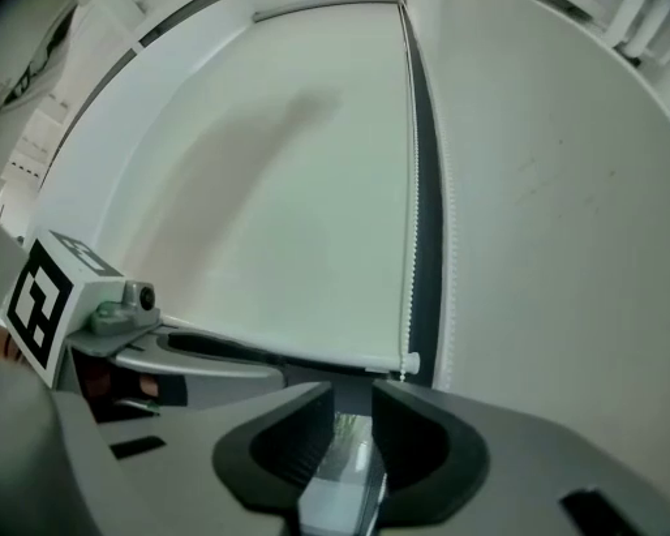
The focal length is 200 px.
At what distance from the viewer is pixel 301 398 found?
0.078 m

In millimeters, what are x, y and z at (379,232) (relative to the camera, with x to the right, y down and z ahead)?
(52, -42, 226)

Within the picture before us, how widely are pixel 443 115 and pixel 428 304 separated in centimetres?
28.5

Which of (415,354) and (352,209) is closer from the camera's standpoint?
(415,354)

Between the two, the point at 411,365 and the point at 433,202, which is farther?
the point at 433,202

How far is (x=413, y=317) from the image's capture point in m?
0.206

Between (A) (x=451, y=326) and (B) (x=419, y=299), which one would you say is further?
(B) (x=419, y=299)

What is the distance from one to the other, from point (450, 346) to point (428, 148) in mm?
277

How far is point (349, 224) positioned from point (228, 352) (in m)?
0.181

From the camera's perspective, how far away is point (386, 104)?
28.8 centimetres

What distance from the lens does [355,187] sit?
0.801 ft

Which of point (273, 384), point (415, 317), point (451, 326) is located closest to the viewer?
point (273, 384)

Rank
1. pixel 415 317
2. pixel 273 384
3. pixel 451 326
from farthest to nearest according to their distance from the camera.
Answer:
pixel 415 317 > pixel 451 326 > pixel 273 384

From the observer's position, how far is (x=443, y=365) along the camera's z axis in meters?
0.171

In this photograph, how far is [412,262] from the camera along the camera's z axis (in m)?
0.215

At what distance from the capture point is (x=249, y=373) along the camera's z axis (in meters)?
0.110

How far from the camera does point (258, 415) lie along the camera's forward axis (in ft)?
0.203

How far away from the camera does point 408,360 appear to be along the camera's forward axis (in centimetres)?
18.7

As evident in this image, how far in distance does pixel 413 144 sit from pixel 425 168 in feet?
0.156

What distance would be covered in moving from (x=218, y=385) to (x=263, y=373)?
30 mm

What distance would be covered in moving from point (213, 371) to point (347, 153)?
0.289 m

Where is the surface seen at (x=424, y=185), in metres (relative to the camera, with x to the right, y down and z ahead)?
(0.119, -0.114, 0.243)

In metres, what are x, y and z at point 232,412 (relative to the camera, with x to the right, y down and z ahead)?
(-0.041, 0.055, 0.061)
